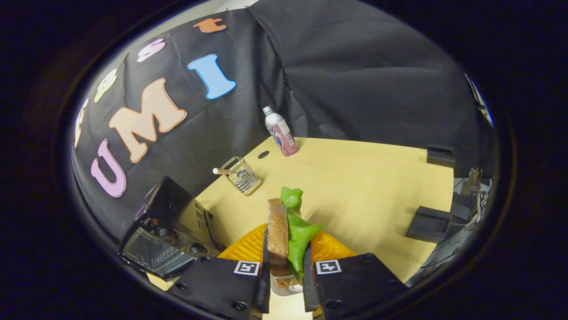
what is the distance from camera to pixel (263, 142) minus the distance to pixel (214, 144)
[centimetres]

16.1 cm

Farther one, pixel (374, 215) or pixel (292, 125)?

pixel (292, 125)

Find the depth of pixel (343, 235). [centimetres]

20.0 cm

Need to know if pixel (203, 203) is further from the camera than pixel (374, 219).

yes

